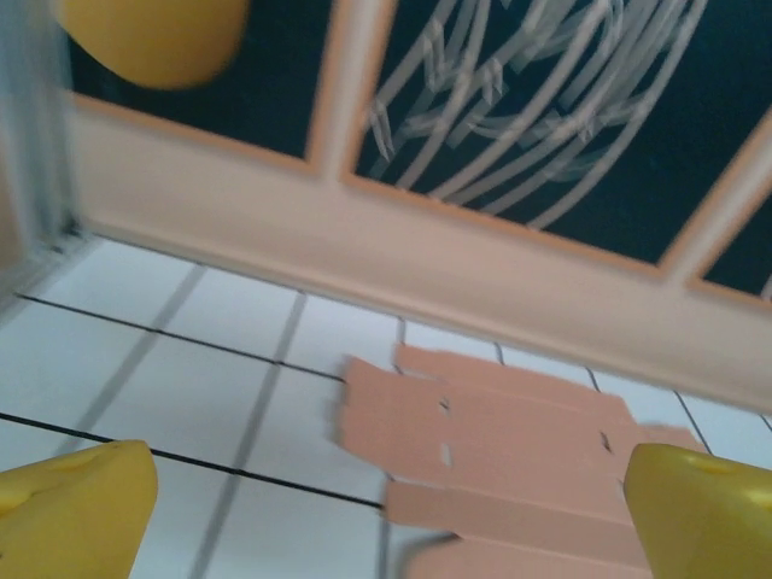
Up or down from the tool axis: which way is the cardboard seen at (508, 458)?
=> To aim directly at the cardboard seen at (508, 458), the end effector must shift, in its own frame, down.
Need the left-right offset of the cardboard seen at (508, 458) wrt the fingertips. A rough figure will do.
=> Measured left/right from the fingertips, the cardboard seen at (508, 458) sits 94mm to the right.
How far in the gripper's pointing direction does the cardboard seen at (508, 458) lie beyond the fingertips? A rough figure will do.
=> The approach depth from the fingertips to the cardboard seen at (508, 458) is about 204mm.
